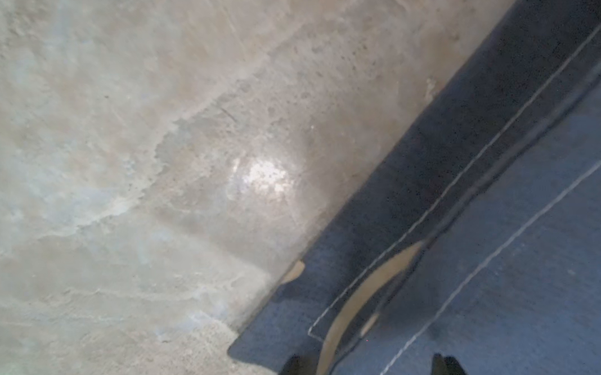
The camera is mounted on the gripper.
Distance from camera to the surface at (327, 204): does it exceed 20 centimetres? no
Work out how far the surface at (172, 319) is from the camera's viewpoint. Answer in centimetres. It's roughly 12.6 centimetres from the lens.
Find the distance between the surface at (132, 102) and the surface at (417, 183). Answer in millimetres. Just about 70 millimetres.
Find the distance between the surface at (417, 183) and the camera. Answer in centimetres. About 9.0 centimetres from the camera.
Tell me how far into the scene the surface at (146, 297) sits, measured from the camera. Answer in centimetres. Maybe 12.4 centimetres.
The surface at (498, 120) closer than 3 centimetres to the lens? no
